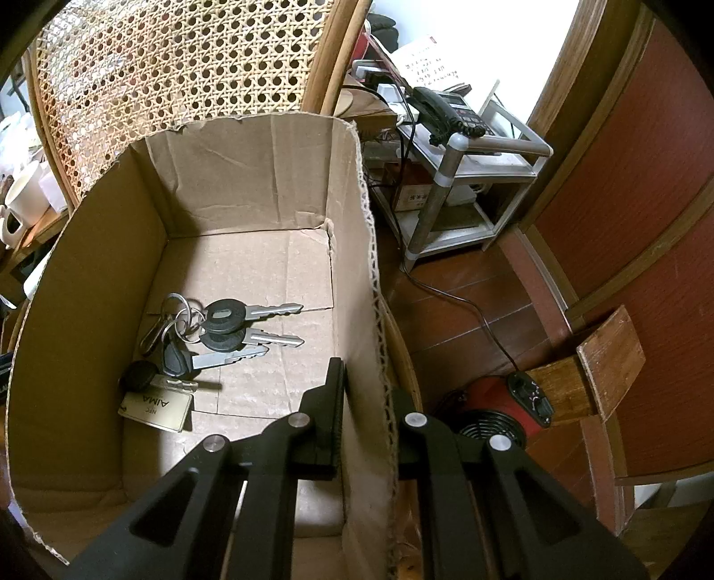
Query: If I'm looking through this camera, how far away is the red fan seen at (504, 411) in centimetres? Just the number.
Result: 42.8
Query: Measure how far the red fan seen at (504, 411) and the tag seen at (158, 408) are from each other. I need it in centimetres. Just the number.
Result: 52.1
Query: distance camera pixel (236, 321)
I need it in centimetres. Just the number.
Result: 17.0
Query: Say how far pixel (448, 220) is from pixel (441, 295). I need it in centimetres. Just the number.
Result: 22.2
